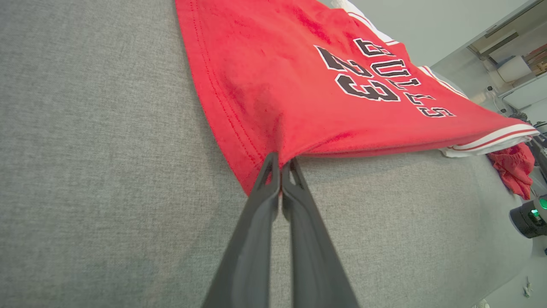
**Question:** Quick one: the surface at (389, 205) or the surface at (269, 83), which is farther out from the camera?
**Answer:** surface at (389, 205)

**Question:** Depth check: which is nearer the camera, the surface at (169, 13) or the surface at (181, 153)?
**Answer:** surface at (181, 153)

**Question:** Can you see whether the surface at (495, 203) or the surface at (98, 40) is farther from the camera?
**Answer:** surface at (495, 203)

